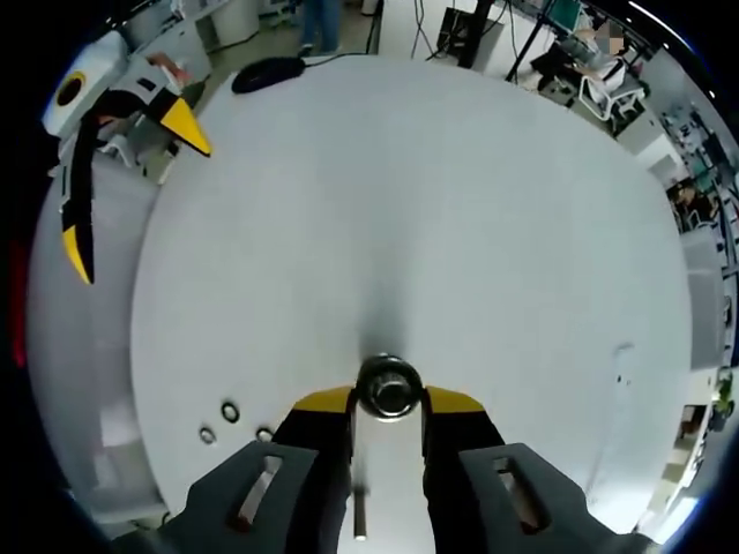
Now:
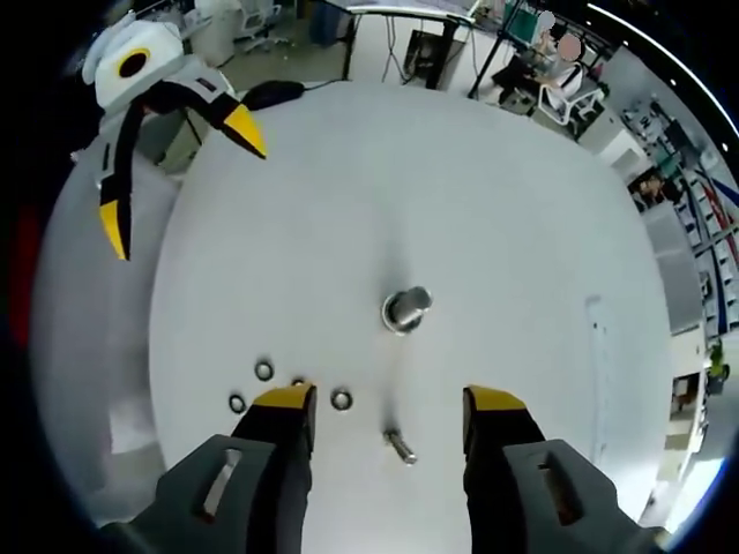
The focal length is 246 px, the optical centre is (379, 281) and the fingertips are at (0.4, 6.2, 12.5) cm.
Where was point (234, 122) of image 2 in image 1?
[172, 121]
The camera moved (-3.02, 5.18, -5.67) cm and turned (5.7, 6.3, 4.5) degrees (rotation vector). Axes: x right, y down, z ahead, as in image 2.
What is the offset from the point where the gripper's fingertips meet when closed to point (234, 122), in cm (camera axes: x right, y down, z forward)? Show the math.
Same point in image 1: (172, 121)
Lens distortion: too large to triangulate
Estimated depth ≈ 13.1 cm
Right of the camera ≈ -10.8 cm
Down from the camera ≈ -11.9 cm
From the fingertips = (right, down, depth) - fingertips = (-10.8, -11.9, 13.1) - (0.4, 6.2, 12.5) = (-11.2, -18.1, 0.6) cm
Would the fingertips close on that exact spot? no
